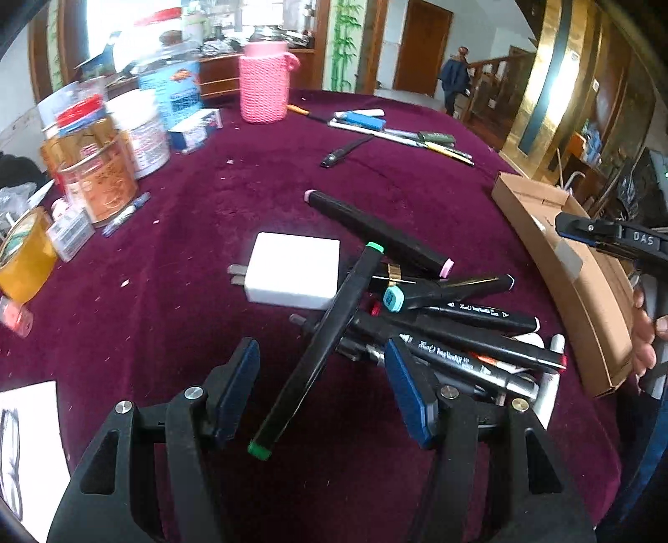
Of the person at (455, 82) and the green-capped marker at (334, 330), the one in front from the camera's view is the green-capped marker.
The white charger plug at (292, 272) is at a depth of 157 mm.
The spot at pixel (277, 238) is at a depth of 171 mm.
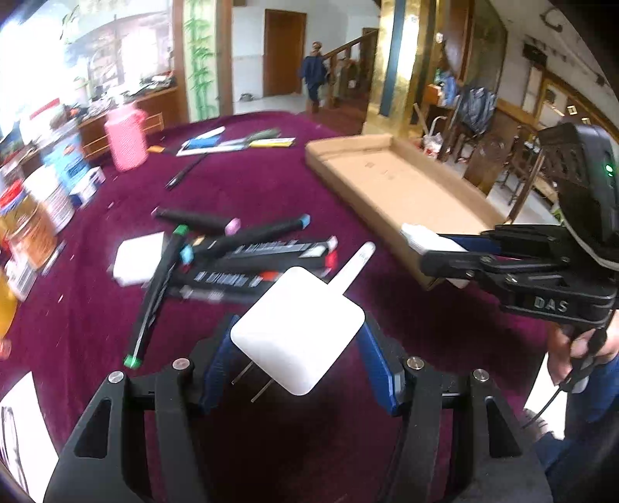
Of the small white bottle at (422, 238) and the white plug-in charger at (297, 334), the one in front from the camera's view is the white plug-in charger.
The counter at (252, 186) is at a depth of 348 mm.
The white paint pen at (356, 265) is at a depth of 218 mm.
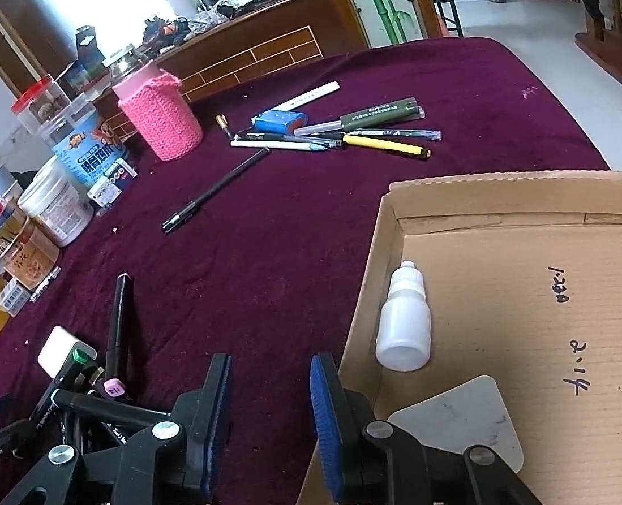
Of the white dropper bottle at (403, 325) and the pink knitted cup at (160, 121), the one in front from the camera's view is the white dropper bottle.
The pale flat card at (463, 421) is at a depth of 116 mm.
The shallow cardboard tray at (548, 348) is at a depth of 138 mm.
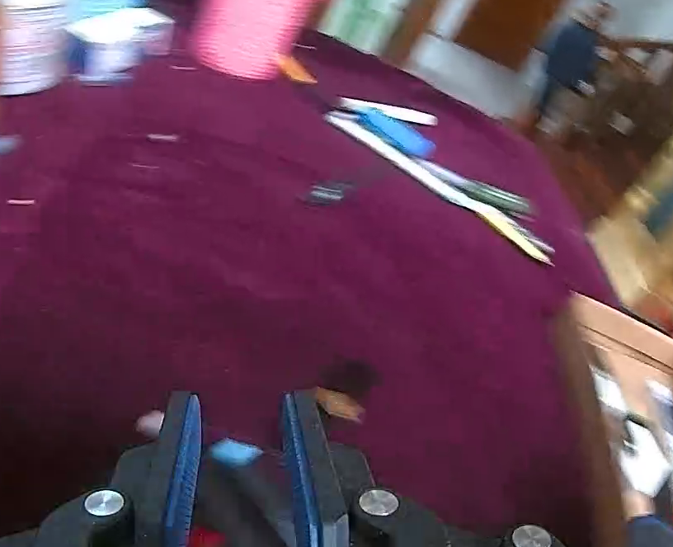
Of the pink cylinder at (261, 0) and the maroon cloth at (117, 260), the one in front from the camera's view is the maroon cloth.
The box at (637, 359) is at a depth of 445 mm.
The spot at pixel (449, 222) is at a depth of 442 mm.
